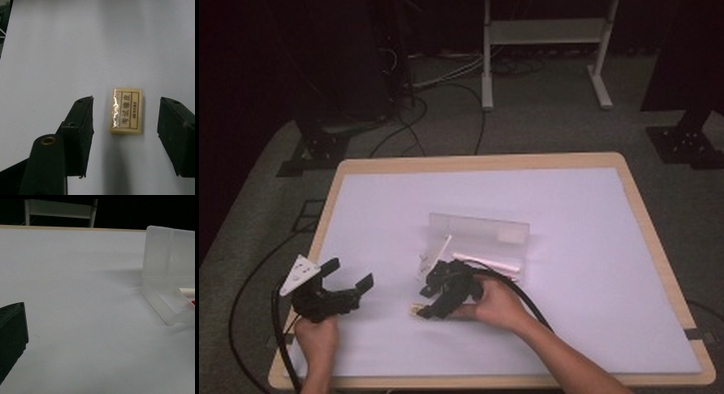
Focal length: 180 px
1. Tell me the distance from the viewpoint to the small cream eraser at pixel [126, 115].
Maybe 12.4 cm.
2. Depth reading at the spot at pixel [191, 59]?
That's 14.6 cm.
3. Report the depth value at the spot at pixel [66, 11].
Around 19.1 cm.
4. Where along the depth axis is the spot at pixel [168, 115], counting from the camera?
Roughly 8.6 cm from the viewpoint.
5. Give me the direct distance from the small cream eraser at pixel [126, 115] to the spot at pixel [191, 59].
That's roughly 7.9 cm.
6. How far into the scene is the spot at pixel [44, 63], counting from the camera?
The depth is 17.0 cm.
